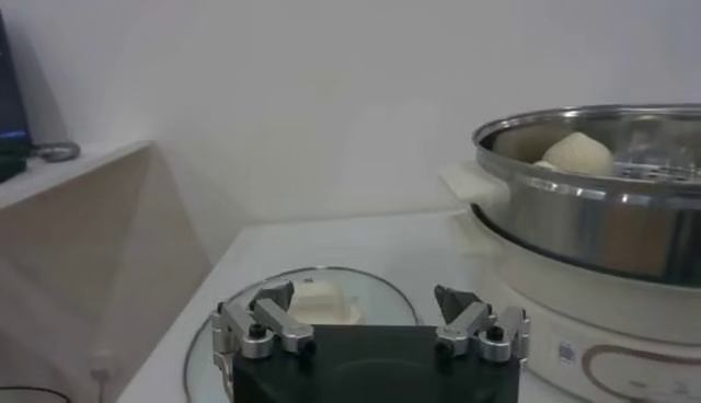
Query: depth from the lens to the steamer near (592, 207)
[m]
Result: about 0.254 m
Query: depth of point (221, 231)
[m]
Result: about 0.804 m
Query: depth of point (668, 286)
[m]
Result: about 0.242 m
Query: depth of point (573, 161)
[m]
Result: about 0.424 m
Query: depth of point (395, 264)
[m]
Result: about 0.573 m
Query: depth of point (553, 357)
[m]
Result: about 0.324 m
